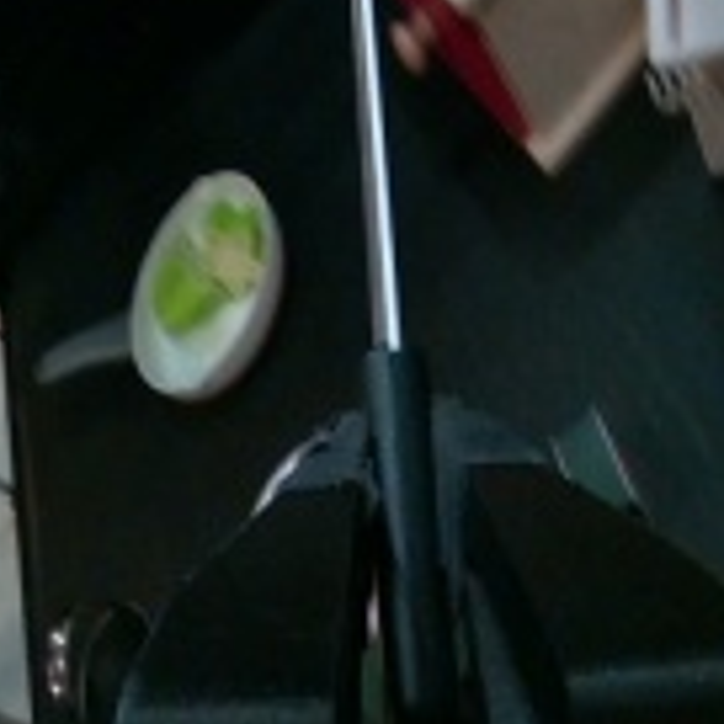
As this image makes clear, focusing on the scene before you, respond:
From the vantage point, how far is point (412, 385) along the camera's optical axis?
128mm

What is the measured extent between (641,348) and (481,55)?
0.441 ft

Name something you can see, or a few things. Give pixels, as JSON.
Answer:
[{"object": "cleaver", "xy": [375, 146]}]

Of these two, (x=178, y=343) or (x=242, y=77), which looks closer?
(x=178, y=343)

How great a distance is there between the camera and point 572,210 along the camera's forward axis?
437 millimetres

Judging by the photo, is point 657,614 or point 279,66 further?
point 279,66

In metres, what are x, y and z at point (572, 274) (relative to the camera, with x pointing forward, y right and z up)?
(0.424, 0.107, 0.034)

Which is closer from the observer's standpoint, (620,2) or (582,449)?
(582,449)

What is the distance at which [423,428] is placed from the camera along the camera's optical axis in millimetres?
126

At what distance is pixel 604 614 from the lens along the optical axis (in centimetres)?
8.0

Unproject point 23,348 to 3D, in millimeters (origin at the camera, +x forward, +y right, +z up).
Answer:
(697, -282, 9)

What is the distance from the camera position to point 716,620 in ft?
0.26

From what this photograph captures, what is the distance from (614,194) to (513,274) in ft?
0.20

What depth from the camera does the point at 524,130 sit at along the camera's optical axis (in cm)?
44.9

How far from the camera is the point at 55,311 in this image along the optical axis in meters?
0.69

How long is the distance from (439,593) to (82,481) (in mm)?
519

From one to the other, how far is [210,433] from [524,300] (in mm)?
215

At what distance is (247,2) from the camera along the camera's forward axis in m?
0.69
